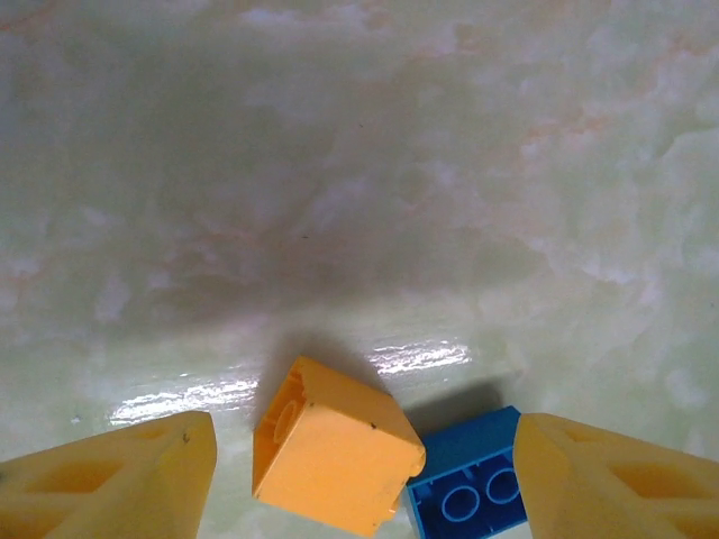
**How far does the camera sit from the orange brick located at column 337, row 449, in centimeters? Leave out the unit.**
11.9

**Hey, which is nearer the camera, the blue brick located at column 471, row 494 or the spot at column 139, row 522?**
spot at column 139, row 522

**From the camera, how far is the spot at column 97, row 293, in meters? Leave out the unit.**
0.128

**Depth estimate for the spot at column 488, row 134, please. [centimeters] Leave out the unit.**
14.4

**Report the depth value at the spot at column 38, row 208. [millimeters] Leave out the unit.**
120

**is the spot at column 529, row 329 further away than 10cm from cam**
yep

